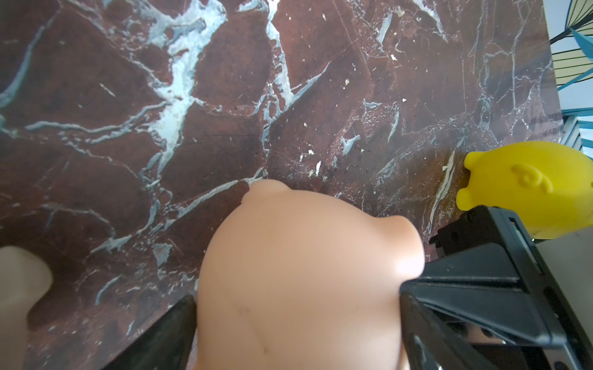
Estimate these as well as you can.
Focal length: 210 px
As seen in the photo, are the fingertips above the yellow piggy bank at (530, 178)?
No
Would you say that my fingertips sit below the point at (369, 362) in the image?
No
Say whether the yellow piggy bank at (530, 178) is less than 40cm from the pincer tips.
Yes
